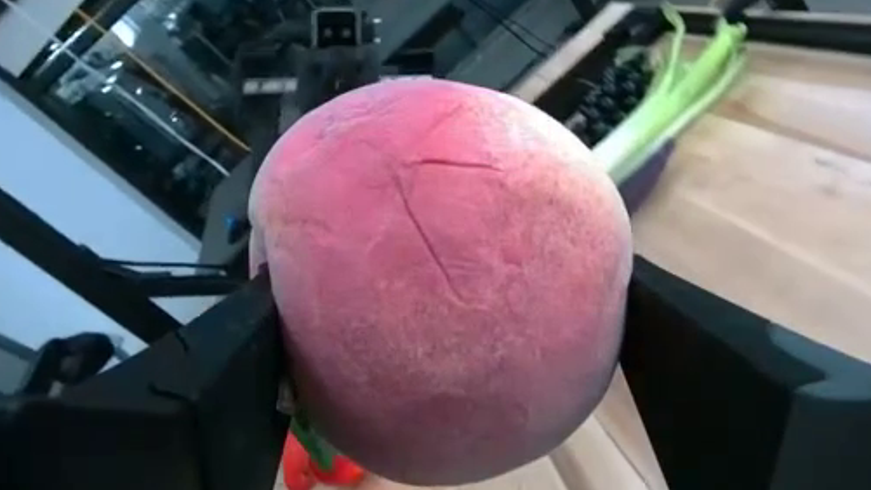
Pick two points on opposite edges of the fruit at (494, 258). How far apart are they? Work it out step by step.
True size ≈ 5.7 cm
Endpoints: (284, 330), (625, 215)
Size in the image = √((625 - 284)² + (330 - 215)²) = 360 px
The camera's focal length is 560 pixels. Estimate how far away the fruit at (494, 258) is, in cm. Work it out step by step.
Depth = focal length × true size / size in the image = 560 × 5.7 / 360 = 8.9 cm
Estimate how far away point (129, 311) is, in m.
0.68
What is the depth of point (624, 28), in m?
0.76
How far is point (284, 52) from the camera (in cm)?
53.1
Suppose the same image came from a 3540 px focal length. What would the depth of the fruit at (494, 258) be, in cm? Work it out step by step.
Depth = focal length × true size / size in the image = 3540 × 5.7 / 360 = 56.0 cm
